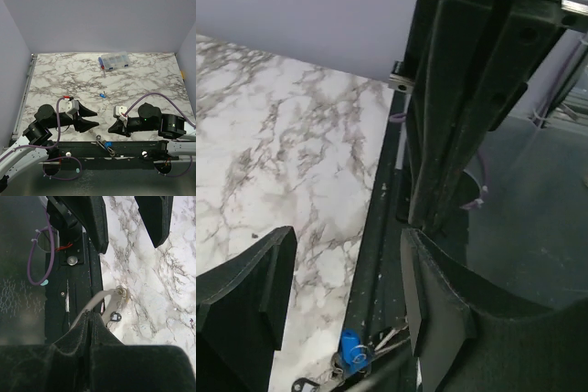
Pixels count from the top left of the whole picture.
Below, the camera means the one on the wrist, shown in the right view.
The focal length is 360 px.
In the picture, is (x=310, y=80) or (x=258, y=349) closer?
(x=258, y=349)

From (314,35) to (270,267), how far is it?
2.436 ft

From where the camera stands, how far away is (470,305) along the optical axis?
0.072 metres

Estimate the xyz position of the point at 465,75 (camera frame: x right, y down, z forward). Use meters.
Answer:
(0.034, -0.057, 0.172)

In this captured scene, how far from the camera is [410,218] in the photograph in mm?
214

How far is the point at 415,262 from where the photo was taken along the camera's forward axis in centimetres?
12.2

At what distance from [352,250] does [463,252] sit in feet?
0.537

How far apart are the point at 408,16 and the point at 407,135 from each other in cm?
56.1

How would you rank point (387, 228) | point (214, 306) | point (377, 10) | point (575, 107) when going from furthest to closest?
point (575, 107)
point (377, 10)
point (387, 228)
point (214, 306)

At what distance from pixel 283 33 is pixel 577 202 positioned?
0.675 m

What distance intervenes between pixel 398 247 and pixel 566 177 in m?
0.395

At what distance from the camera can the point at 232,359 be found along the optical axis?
79 mm

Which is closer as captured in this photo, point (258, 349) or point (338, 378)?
point (258, 349)

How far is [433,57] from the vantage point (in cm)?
16.9

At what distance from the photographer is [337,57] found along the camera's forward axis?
2.540ft

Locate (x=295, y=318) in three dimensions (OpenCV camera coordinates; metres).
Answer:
(-0.111, 0.142, 0.408)

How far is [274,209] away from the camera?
1.631ft

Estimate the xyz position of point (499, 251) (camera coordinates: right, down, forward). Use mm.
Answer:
(160, 83, 548)

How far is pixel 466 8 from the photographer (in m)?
0.151

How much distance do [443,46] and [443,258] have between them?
0.341 feet

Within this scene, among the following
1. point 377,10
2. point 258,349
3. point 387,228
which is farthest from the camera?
point 377,10

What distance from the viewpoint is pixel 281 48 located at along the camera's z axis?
2.532ft

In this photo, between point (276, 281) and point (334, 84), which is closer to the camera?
point (276, 281)
